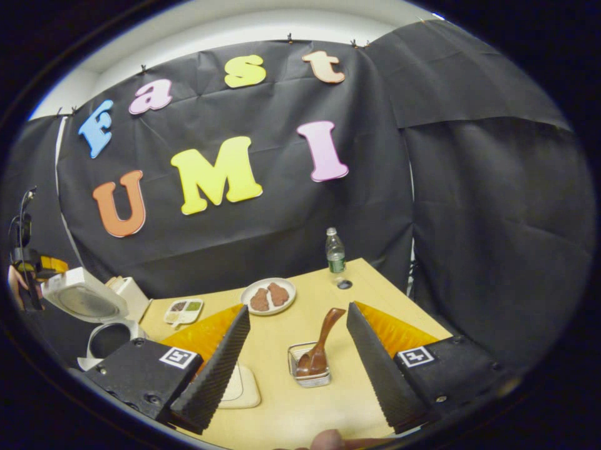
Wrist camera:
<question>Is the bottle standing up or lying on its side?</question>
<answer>Standing upright.</answer>
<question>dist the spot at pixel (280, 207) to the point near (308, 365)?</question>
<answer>65.4 cm</answer>
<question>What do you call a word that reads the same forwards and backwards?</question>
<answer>A palindrome.</answer>
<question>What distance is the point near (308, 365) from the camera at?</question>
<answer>28.0 cm</answer>
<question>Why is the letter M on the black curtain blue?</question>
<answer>The M on the curtain is actually yellow, not blue.</answer>
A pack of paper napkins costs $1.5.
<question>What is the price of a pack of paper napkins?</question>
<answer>$1.5</answer>
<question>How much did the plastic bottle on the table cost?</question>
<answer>Can't tell from the photo.</answer>
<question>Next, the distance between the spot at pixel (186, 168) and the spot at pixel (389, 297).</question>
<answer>92.5 cm</answer>
